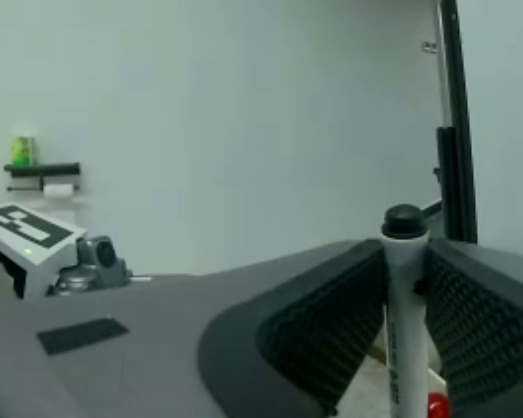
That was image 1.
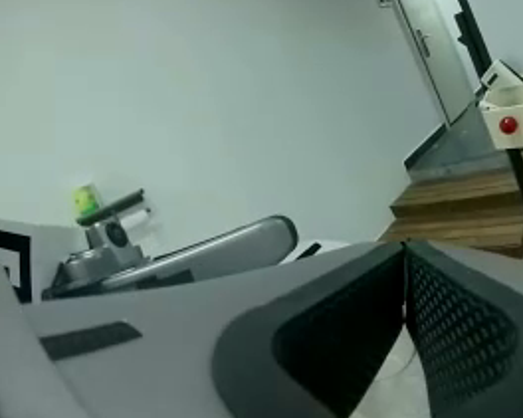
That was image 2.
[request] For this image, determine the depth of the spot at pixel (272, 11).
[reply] The spot at pixel (272, 11) is at a depth of 1.70 m.
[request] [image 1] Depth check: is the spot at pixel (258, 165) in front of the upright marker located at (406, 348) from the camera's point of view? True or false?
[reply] false
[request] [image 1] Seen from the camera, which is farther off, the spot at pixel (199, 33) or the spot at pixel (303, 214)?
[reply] Of the spot at pixel (199, 33) and the spot at pixel (303, 214), the more distant from the viewpoint is the spot at pixel (303, 214).
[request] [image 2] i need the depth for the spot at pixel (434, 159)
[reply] The range from the camera to the spot at pixel (434, 159) is 2.11 m.
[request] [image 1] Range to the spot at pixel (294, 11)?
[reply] The spot at pixel (294, 11) appears at a camera distance of 1.50 m.
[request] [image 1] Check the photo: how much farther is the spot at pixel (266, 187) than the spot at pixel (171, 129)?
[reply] The depth gap between the spot at pixel (171, 129) and the farther spot at pixel (266, 187) is 0.22 m.
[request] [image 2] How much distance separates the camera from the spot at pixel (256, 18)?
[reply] The distance between the camera and the spot at pixel (256, 18) comes out to 1.65 m.
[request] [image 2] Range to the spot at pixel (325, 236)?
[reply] The estimated depth of the spot at pixel (325, 236) from the camera is 1.85 m.
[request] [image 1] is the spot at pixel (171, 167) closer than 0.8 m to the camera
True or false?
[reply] false
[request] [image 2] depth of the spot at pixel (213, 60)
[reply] From where the picture was taken, the spot at pixel (213, 60) is about 1.56 m away.
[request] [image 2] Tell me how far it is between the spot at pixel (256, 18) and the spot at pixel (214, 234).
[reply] The segment joining the spot at pixel (256, 18) and the spot at pixel (214, 234) has a length of 1.24 m.
